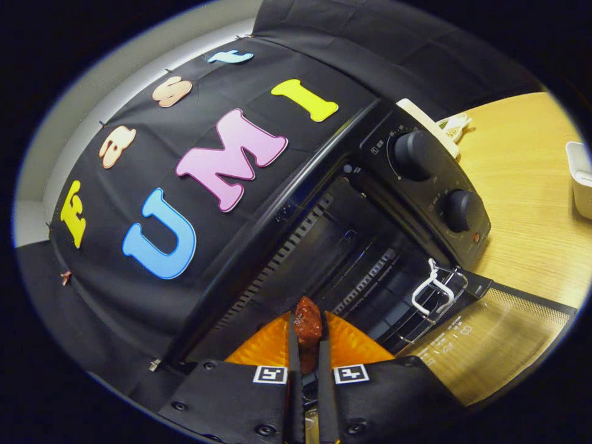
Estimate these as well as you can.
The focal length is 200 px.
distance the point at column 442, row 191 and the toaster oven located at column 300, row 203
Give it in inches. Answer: 3.9 inches or so.
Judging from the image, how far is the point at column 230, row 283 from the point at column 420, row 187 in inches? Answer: They're about 5.0 inches apart.
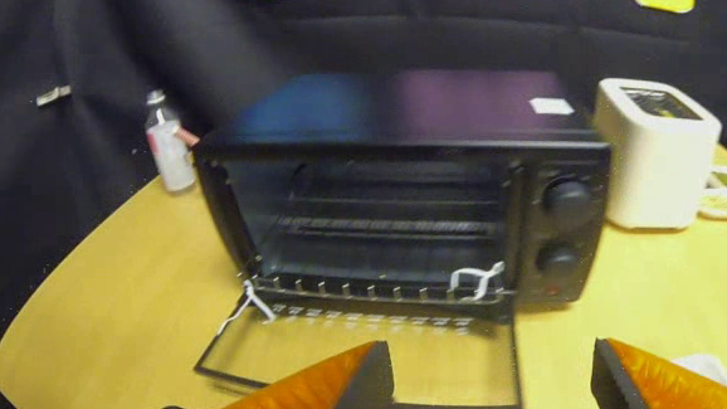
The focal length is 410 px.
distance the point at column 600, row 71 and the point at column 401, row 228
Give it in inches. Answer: 25.8 inches or so.
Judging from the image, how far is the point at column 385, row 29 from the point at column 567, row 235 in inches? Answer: They're about 25.7 inches apart.
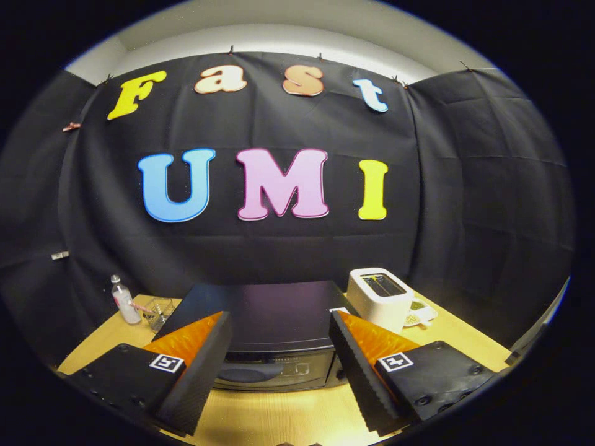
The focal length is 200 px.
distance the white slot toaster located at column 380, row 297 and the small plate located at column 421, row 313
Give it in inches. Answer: 9.7 inches or so.
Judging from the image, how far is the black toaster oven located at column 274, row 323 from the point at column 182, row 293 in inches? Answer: They're about 23.7 inches apart.
